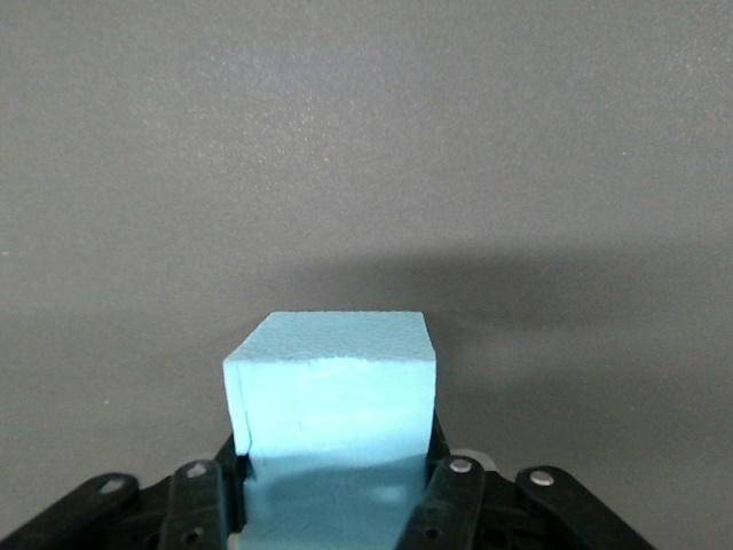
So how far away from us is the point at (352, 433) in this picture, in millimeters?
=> 122
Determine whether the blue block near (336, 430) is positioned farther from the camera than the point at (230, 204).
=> nope
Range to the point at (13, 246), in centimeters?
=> 17.2
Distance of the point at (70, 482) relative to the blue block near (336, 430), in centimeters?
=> 14.3
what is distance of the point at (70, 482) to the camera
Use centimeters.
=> 18.7
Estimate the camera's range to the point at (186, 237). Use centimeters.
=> 16.9
